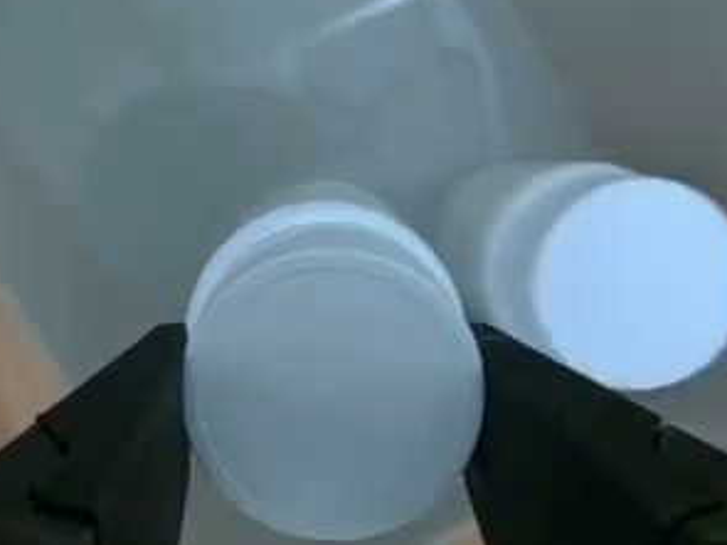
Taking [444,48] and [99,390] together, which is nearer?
[99,390]

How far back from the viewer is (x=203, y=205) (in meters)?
0.20

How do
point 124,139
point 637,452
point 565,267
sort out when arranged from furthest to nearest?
point 124,139
point 565,267
point 637,452

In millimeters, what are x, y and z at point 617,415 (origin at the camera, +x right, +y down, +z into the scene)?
(23, 13, 81)

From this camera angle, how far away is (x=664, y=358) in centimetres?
14.6

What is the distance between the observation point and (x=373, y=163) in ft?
0.67

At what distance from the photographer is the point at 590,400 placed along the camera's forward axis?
0.277ft

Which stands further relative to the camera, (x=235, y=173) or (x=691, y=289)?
(x=235, y=173)

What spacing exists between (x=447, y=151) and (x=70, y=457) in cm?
15.4

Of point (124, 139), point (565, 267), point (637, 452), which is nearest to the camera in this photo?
point (637, 452)

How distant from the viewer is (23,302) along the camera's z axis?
0.646 ft

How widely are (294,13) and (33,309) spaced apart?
10.1cm

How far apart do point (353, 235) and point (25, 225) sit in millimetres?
133

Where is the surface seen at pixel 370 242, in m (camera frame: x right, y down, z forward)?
(0.000, -0.003, 0.091)

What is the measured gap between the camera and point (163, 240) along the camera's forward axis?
199 mm

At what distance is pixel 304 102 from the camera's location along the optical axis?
0.20m

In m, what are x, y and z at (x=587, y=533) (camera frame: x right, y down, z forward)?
(0.019, 0.023, 0.075)

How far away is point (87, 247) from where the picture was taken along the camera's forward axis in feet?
0.64

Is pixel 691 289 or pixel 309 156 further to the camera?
pixel 309 156

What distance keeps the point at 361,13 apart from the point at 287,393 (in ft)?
0.43

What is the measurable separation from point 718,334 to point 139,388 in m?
0.11

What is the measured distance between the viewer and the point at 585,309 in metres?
0.14
